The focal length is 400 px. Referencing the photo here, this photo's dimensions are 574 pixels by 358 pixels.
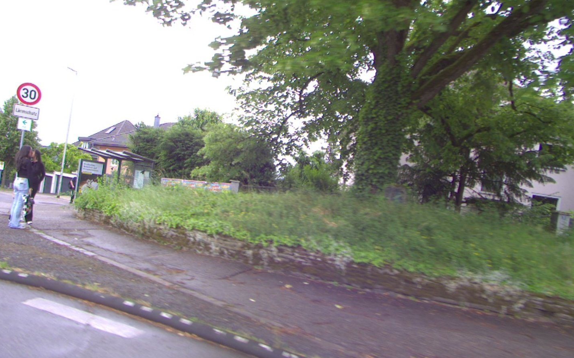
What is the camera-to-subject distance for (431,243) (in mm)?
6944

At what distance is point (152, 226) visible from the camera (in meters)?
8.27

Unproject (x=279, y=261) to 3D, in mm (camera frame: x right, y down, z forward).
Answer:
(-128, 1367, 6754)

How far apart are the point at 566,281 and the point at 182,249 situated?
6.40 metres

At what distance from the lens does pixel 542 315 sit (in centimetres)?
591

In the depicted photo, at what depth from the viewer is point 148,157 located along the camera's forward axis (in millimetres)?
21278

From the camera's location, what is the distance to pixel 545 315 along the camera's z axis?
5887 millimetres

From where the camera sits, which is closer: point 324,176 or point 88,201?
point 88,201

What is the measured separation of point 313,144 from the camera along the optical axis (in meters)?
15.4

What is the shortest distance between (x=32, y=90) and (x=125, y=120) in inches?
2228

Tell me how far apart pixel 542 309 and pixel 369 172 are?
4903 millimetres

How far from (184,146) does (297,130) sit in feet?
24.1

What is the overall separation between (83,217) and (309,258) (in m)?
7.55

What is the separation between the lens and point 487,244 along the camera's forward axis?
6.71 meters

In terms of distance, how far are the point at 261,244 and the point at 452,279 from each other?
9.97ft

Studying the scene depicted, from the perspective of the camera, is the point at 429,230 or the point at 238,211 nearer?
the point at 429,230

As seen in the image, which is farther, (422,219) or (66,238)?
(66,238)

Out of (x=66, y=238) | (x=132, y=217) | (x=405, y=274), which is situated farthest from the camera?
(x=132, y=217)

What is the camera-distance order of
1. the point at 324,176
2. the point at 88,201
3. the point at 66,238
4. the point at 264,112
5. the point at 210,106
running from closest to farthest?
the point at 66,238
the point at 88,201
the point at 264,112
the point at 324,176
the point at 210,106

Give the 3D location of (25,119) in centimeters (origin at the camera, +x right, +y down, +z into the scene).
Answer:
(-698, -154, 1027)

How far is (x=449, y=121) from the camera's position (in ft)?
41.1

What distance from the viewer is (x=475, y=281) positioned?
237 inches

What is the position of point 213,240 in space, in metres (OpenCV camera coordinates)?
(-1.37, 1.09, 7.28)
